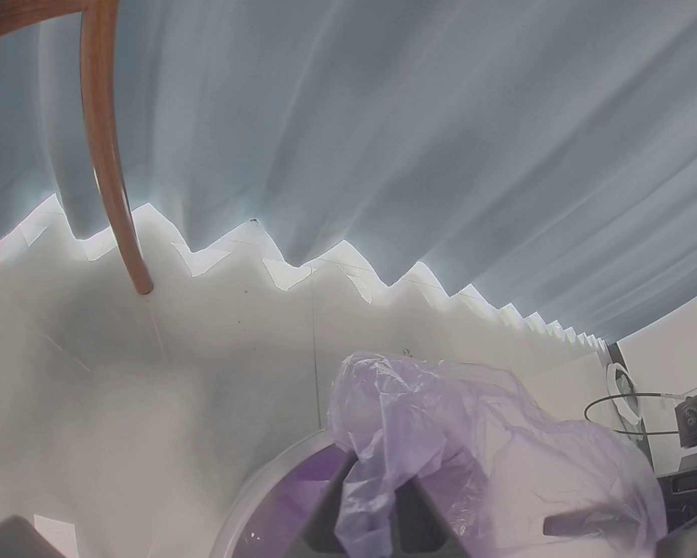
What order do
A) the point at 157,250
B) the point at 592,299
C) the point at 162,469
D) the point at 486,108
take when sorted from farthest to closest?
1. the point at 592,299
2. the point at 157,250
3. the point at 486,108
4. the point at 162,469

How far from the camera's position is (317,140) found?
1.133 feet

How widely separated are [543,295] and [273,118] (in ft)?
2.920

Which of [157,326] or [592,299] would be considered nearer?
[157,326]

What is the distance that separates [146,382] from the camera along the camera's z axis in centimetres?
29.5

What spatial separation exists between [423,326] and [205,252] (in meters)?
0.500

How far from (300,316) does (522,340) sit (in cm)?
77.4

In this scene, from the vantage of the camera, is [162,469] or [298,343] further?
[298,343]

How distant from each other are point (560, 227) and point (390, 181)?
437 mm

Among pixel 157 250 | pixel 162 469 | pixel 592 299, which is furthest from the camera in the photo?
pixel 592 299

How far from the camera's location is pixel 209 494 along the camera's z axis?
24.8 cm

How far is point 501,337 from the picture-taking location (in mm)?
728

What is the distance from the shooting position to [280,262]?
20.49 inches

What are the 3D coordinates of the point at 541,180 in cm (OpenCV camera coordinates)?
(37.5, -20.8, 42.9)

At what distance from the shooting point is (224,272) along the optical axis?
0.451m

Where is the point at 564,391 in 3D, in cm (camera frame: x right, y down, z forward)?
(82.6, 40.8, 73.8)

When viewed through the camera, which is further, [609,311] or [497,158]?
[609,311]

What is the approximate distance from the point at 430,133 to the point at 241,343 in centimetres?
44.2

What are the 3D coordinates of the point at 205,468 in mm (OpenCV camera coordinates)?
(-196, 242, 266)

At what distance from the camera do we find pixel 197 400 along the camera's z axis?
31.3 cm

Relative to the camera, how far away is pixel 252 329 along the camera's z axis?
0.414m

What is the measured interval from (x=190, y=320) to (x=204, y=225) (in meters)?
0.151

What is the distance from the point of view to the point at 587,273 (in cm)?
62.1
